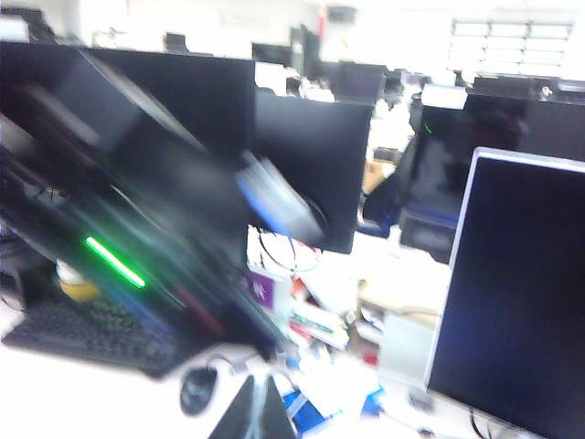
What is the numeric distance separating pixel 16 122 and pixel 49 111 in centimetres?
1.9

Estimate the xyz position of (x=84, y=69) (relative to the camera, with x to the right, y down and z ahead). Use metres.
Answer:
(-0.119, -0.083, 0.233)

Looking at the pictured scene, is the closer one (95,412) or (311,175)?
(95,412)

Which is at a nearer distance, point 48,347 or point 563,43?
point 48,347

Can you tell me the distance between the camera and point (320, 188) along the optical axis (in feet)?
2.761

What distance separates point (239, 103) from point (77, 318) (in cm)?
59.8

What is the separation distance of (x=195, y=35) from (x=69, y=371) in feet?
16.057

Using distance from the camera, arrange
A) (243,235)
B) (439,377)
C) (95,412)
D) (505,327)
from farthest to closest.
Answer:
1. (95,412)
2. (243,235)
3. (439,377)
4. (505,327)

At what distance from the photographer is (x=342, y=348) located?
0.861 meters

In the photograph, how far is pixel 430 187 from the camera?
810mm

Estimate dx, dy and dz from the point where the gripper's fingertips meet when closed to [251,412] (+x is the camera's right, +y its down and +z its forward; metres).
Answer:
(0.000, 0.002, -0.011)

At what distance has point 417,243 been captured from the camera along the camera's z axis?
85.6 centimetres

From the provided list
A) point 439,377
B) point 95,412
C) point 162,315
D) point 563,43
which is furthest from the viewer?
point 563,43

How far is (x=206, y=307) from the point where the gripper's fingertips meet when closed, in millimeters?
172

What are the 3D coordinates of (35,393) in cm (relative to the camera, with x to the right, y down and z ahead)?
(-45.8, 30.6, 72.5)

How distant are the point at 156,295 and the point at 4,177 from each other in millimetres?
107

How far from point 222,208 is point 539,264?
0.413 meters

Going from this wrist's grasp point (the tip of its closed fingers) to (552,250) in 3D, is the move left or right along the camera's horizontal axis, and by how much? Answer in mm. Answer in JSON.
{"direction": "right", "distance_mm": 264}

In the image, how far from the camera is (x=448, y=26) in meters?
4.685

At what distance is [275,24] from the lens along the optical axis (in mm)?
4952

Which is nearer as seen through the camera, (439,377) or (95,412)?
(439,377)

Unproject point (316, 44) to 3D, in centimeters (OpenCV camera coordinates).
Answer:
(22.3, -204.0, 490.0)

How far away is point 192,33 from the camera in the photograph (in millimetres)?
4930

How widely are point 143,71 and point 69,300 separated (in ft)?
1.869

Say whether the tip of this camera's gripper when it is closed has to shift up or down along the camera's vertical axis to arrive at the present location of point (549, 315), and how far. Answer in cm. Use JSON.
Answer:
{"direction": "down", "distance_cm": 6.5}

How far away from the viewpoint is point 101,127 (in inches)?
9.51

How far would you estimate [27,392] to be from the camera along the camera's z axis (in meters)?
0.724
